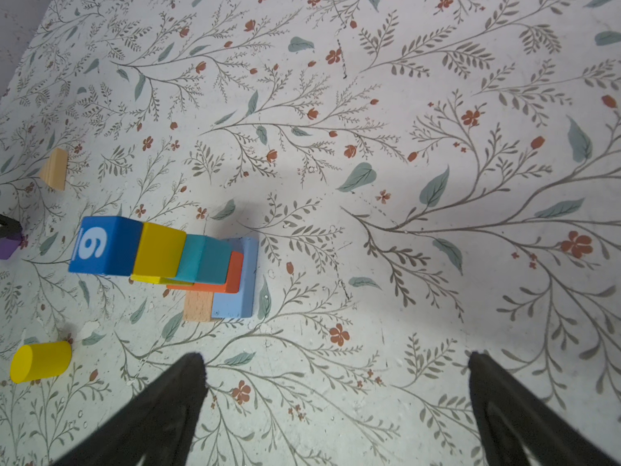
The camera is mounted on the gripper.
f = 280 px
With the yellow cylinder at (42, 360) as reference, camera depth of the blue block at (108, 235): closer.
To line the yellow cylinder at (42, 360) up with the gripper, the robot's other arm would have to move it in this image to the right.
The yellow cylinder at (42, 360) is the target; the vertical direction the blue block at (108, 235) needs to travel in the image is down.
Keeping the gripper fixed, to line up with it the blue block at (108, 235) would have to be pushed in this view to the right.
